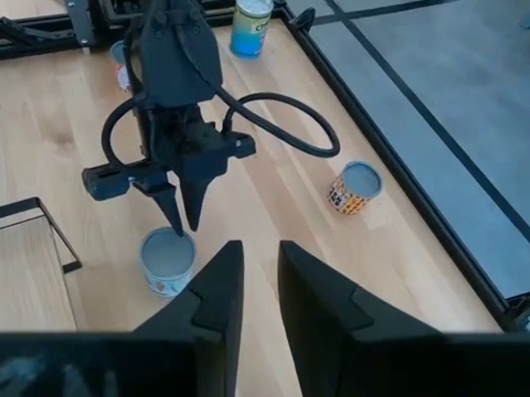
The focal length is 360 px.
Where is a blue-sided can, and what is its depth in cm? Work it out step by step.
Location: (246, 47)
Endpoints: (233, 24), (266, 31)
Apparent size = √((266 - 233)² + (31 - 24)²) = 34 px
True size ≈ 6.3 cm
Distance from the camera = focal length × true size / apparent size = 360 × 6.3 / 34 = 66.7 cm
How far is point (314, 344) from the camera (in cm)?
8.2
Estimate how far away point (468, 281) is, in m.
0.543
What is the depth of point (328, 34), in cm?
221.2
